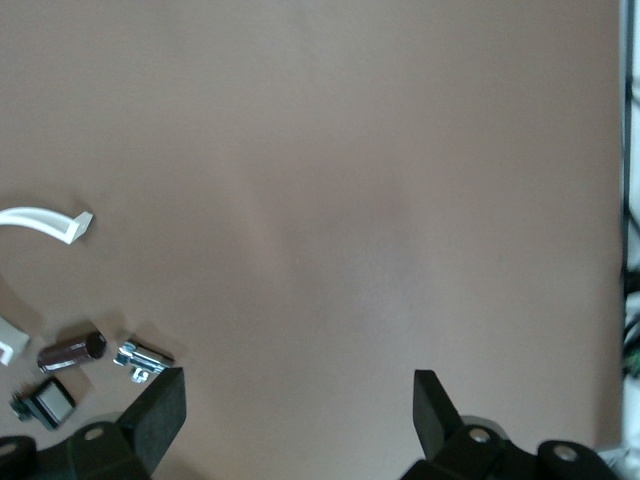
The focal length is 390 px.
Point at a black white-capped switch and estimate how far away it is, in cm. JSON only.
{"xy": [47, 402], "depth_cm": 43.3}
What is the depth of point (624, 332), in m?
0.425
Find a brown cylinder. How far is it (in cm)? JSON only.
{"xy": [87, 347], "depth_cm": 40.2}
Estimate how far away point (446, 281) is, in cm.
39.9
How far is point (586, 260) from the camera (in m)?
0.390
